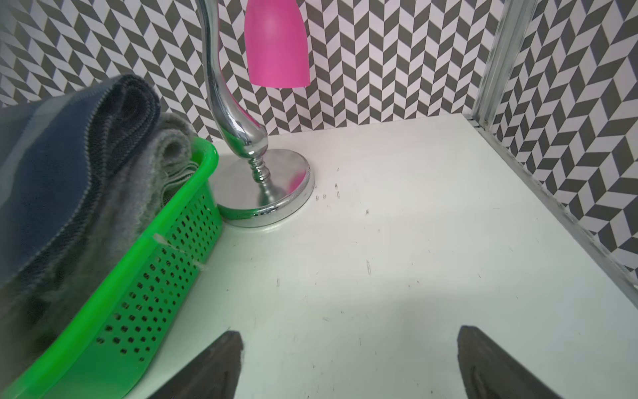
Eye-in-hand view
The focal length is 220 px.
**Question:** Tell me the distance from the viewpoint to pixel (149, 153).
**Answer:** ~186mm.

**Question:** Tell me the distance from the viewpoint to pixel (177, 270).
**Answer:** ~210mm.

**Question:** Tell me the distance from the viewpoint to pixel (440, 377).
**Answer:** ~174mm.

